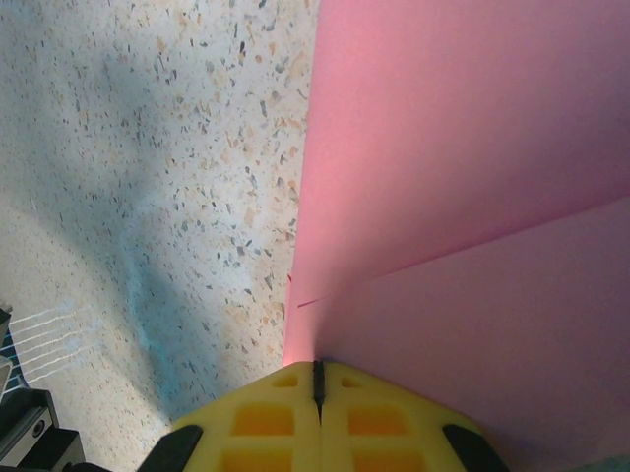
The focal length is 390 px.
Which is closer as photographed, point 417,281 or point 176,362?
point 417,281

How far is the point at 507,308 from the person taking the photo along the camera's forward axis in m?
0.060

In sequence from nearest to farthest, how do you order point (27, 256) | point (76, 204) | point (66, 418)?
point (76, 204), point (27, 256), point (66, 418)

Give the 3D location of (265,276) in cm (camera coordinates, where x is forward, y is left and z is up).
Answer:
(10.2, 1.3, -1.0)

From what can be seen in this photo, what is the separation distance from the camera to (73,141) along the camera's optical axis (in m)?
0.175

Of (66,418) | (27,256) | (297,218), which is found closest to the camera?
(297,218)

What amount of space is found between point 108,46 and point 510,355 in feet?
0.485

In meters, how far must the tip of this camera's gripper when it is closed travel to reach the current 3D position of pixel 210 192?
0.060

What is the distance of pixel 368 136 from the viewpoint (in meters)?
0.069

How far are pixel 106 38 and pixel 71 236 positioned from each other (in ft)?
0.419

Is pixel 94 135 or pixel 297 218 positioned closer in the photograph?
pixel 297 218

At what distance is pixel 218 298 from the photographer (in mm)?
121

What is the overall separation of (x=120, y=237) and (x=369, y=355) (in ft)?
0.422

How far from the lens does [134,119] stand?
12.9 cm

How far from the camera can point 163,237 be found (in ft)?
0.446

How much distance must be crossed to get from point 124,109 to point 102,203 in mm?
54

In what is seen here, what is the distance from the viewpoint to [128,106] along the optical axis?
0.428 feet

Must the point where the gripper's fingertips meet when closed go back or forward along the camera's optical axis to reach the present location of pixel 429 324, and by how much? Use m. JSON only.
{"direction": "back", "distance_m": 0.023}

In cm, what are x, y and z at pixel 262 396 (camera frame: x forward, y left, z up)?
(7.3, 1.0, -3.0)

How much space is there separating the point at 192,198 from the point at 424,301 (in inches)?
3.05

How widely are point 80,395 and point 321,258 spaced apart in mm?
327

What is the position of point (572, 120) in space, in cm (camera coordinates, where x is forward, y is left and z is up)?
(4.9, -3.3, 1.5)

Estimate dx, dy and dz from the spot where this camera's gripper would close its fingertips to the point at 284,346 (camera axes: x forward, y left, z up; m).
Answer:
(0.010, 0.010, 0.006)

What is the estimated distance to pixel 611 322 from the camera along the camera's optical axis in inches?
2.02

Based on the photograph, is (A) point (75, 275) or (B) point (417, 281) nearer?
(B) point (417, 281)

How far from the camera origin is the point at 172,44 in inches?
4.09

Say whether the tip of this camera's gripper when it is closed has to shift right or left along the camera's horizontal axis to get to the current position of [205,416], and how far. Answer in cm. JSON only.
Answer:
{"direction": "left", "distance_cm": 2.1}
